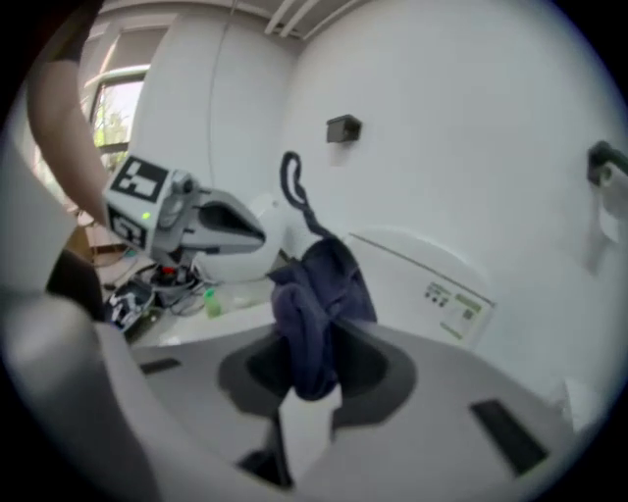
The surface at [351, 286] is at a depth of 10.9 centimeters.
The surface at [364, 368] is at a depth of 6.6 centimeters.
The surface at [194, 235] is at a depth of 14.1 centimeters.
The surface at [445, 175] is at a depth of 40.5 centimeters.
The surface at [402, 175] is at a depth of 53.6 centimeters.
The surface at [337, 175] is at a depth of 82.1 centimeters.
